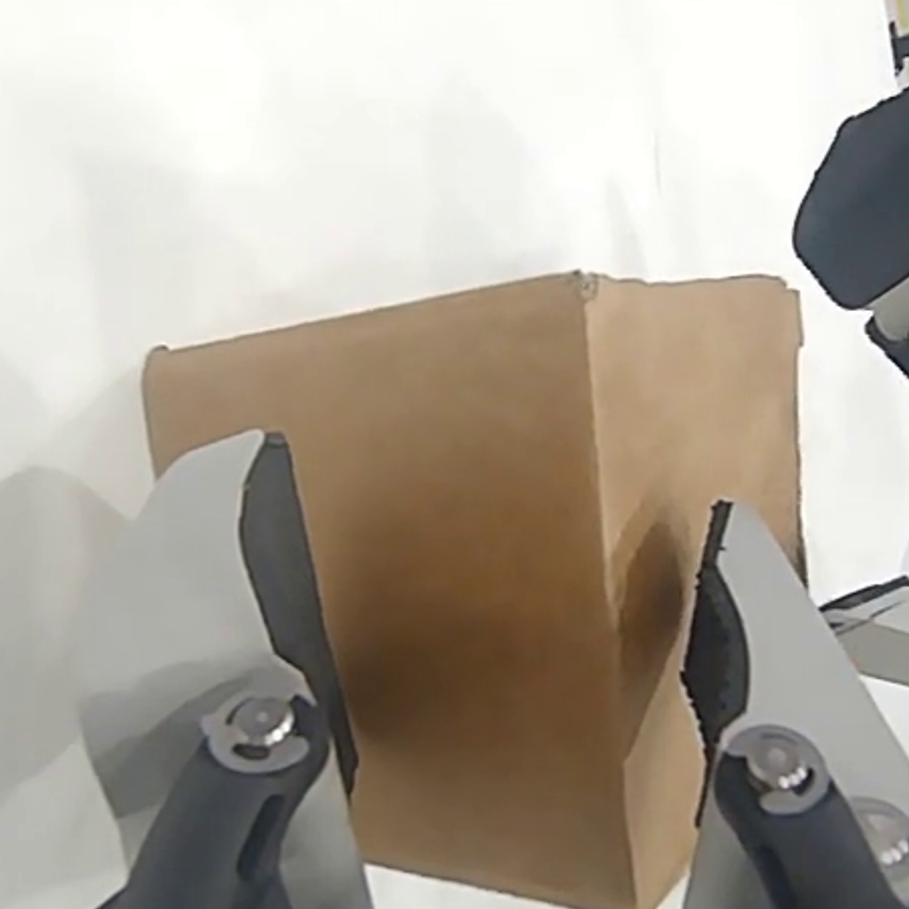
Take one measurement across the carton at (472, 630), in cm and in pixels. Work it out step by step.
Actual size ≈ 7.8 cm
Edge pixels: (472, 291), (472, 885)
Size in the image = 885 − 291 = 594 px
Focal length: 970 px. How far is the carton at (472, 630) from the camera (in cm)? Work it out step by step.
Distance from the camera = focal length × actual size ÷ size in the image = 970 × 7.8 ÷ 594 = 12.7 cm
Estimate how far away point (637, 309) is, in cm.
12.2
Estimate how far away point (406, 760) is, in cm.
13.3
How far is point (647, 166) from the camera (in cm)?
30.2
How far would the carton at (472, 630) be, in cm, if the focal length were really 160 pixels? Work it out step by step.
Distance from the camera = focal length × actual size ÷ size in the image = 160 × 7.8 ÷ 594 = 2.1 cm
